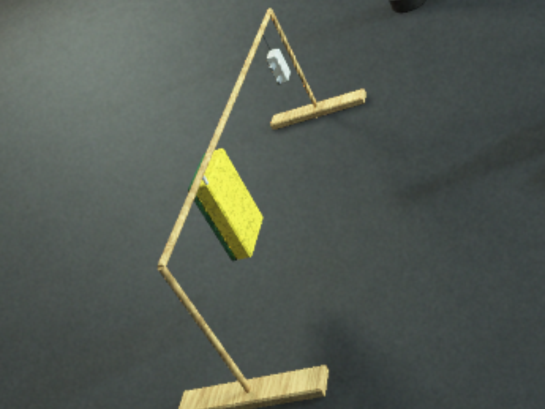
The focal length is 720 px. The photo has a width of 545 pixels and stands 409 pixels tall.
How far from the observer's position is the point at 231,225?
0.785 metres

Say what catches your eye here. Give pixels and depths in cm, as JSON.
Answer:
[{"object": "sponge", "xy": [228, 207], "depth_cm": 78.5}]

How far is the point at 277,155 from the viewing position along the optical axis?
3.620 ft

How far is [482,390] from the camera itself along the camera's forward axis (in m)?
0.629

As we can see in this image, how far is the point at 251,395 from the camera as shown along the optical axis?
2.406ft

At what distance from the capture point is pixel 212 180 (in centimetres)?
76.7

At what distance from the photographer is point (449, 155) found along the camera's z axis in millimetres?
910
